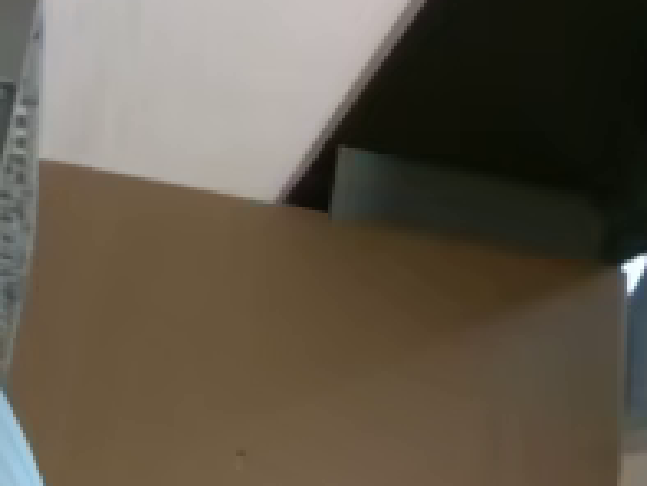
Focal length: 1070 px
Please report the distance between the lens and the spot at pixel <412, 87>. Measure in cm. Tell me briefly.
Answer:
About 108.7 cm from the camera.
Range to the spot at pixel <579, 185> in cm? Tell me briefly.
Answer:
Maybe 129.4 cm.
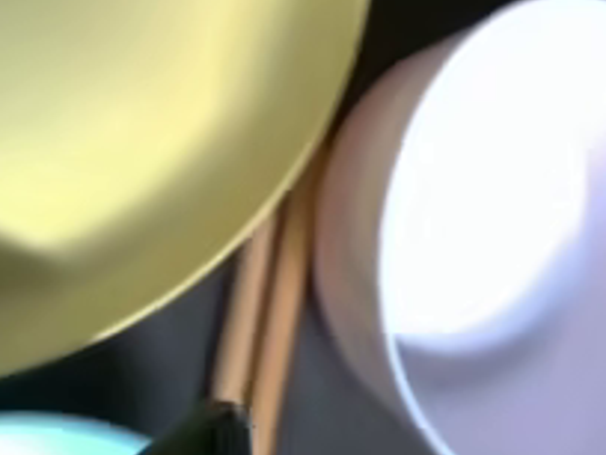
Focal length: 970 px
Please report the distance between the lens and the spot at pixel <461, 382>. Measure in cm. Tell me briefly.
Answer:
About 26.6 cm from the camera.
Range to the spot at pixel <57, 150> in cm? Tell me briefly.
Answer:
Maybe 20.8 cm.
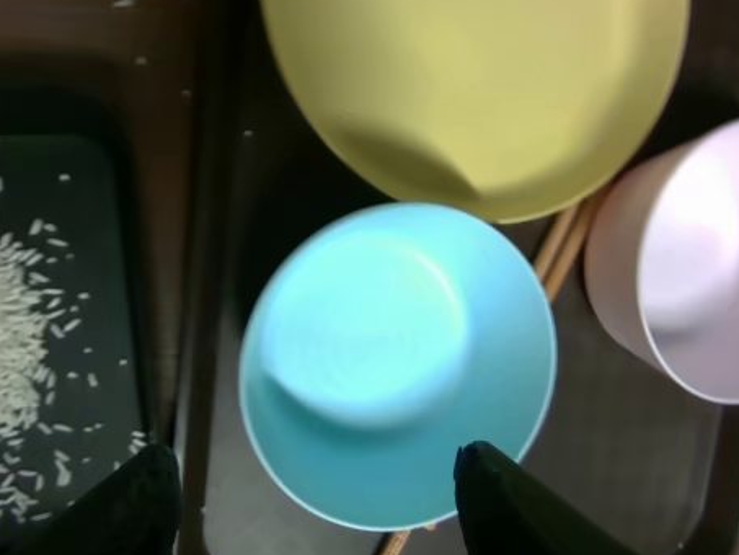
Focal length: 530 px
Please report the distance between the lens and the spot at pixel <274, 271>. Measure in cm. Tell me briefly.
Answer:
About 21.7 cm from the camera.
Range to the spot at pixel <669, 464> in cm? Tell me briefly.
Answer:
Maybe 29.9 cm.
